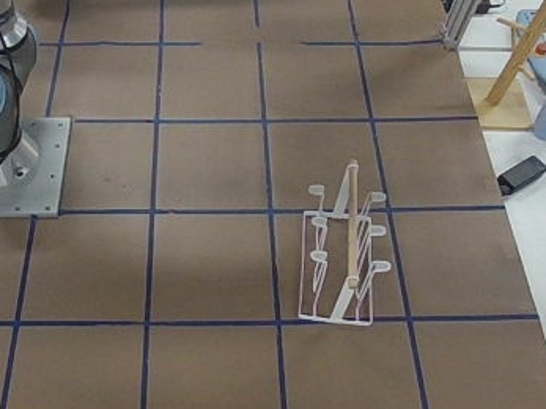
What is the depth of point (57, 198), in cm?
118.7
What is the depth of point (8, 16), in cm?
103.5
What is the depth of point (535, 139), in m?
1.36
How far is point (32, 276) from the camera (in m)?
1.11
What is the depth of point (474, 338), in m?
1.04
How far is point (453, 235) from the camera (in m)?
1.15
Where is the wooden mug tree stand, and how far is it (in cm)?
(505, 98), 139.7 cm
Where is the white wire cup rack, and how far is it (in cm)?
(334, 272), 110.5 cm
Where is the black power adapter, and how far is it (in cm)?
(532, 167), 130.1 cm
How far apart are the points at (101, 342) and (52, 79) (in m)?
0.66
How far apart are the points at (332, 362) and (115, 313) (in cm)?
40.2
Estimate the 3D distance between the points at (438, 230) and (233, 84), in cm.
56.2
